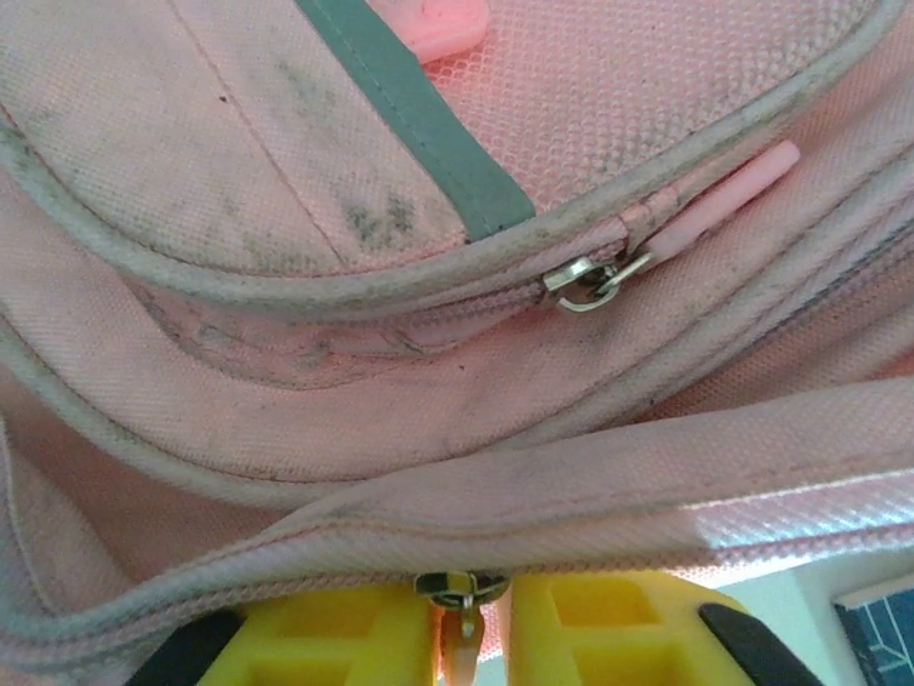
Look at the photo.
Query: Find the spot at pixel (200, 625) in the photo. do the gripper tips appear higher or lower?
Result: higher
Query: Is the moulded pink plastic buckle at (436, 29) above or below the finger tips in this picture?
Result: above
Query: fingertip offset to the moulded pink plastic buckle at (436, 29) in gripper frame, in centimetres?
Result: 0.5 cm left, 7.8 cm up and 2.9 cm forward
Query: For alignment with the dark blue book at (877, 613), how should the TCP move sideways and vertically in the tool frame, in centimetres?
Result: 11.7 cm right and 6.6 cm down
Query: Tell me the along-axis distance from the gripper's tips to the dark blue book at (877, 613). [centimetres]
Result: about 4.0 cm
